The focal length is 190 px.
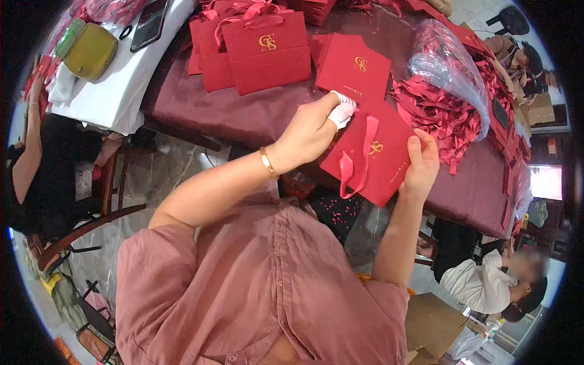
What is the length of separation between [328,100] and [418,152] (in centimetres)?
16.2

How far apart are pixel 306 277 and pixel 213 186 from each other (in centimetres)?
20.4

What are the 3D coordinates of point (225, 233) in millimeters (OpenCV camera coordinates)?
(-114, 89, 299)

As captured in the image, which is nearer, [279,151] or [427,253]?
[279,151]

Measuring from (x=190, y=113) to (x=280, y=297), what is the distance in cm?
33.6

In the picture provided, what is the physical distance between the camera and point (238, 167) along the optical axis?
241mm

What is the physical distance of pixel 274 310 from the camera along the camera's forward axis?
195mm

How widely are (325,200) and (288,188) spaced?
13.0 centimetres

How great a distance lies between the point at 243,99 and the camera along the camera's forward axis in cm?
29.5

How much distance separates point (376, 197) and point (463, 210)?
397 millimetres

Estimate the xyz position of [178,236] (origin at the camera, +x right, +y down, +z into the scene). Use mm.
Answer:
(-152, 74, 209)

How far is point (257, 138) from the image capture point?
1.021 ft

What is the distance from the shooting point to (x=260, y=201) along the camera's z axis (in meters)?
0.467

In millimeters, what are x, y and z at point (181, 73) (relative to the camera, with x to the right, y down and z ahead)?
(-218, -215, 275)

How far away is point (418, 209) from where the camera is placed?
10.02 inches

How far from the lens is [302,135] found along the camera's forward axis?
22.3 cm

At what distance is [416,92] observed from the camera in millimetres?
331

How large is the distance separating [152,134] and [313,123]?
1.194 m

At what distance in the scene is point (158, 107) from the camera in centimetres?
27.2
